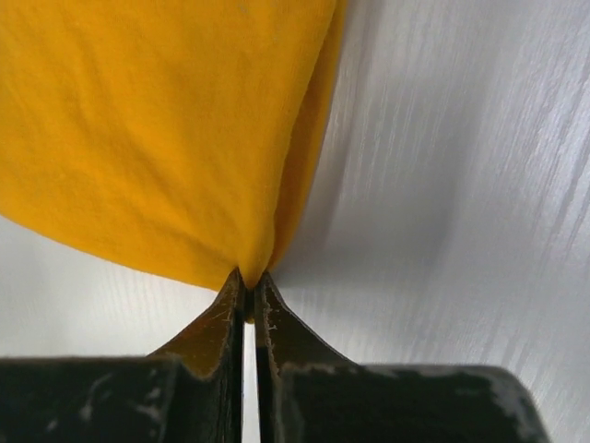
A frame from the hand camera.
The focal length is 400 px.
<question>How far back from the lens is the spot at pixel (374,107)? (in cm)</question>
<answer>11.0 centimetres</answer>
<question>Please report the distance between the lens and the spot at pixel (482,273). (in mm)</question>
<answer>119 millimetres</answer>
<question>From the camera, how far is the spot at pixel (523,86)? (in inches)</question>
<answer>3.8 inches</answer>
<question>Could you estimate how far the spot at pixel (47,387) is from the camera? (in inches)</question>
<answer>1.2 inches</answer>
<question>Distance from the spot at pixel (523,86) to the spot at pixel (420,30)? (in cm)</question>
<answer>2.7 centimetres</answer>
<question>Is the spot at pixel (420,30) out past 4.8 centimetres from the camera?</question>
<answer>Yes</answer>
